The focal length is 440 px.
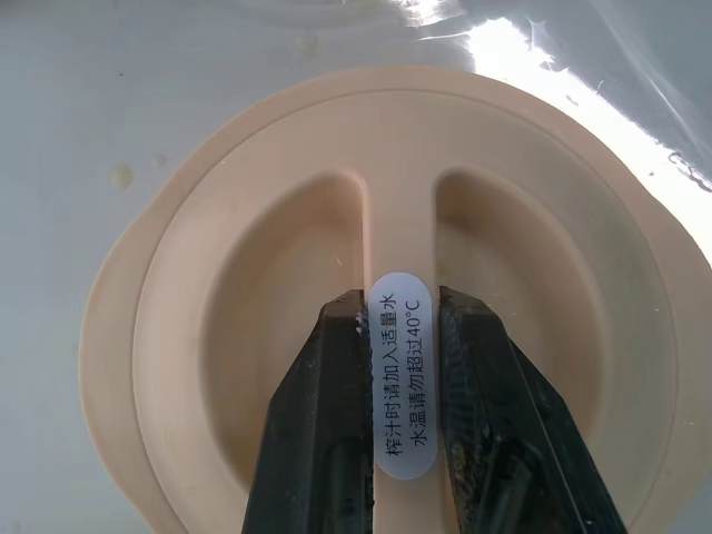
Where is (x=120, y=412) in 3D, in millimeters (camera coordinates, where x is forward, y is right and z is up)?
(93, -49, -31)

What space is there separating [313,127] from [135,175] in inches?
2.28

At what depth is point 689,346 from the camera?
0.095 m

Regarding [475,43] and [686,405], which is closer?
[686,405]

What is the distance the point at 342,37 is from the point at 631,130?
0.283 ft

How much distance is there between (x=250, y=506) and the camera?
54mm

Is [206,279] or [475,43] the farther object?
[475,43]

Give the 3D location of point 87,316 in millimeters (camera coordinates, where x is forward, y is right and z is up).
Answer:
(97, -59, -11)

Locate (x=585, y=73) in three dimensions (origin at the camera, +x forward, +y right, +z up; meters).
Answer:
(0.124, 0.066, 0.055)

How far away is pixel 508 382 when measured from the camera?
0.066 meters

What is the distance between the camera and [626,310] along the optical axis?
9.5 centimetres

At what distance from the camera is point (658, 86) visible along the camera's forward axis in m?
0.122

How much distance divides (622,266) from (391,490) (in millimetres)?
69

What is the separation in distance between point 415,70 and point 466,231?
4.2 cm

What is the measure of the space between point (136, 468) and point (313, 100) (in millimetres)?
91

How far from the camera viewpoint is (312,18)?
0.421 feet

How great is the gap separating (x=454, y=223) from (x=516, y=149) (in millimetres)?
23

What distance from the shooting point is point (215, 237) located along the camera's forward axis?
0.317 feet

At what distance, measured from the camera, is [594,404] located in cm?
9.3

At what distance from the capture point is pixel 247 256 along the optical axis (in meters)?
0.101

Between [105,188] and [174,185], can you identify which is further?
[105,188]
